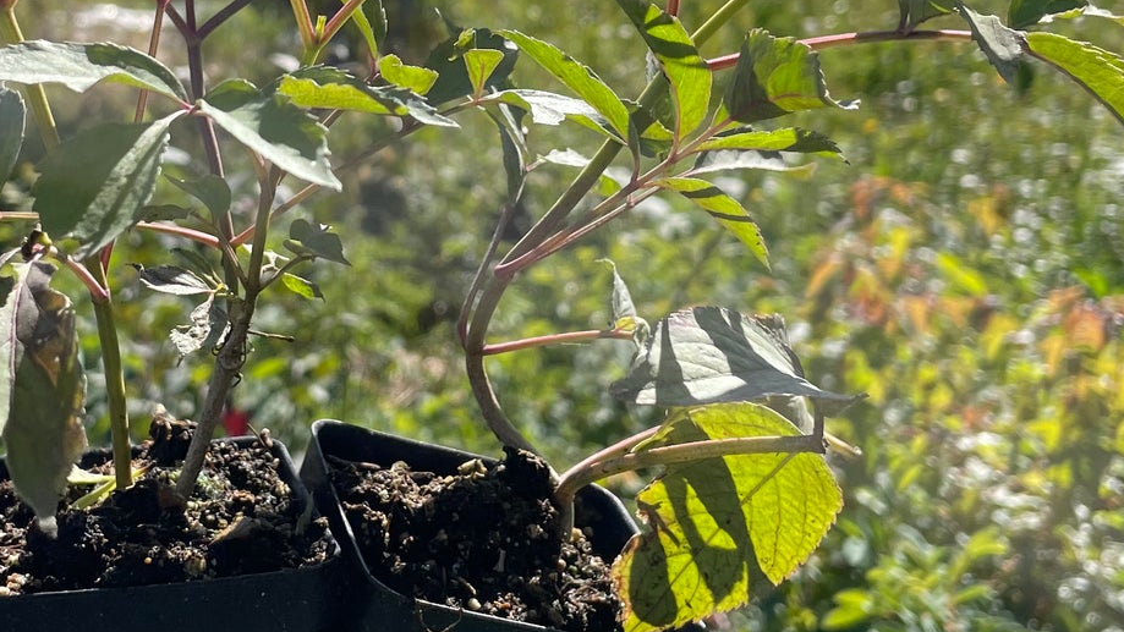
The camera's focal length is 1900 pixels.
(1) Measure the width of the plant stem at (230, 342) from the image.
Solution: 4 mm
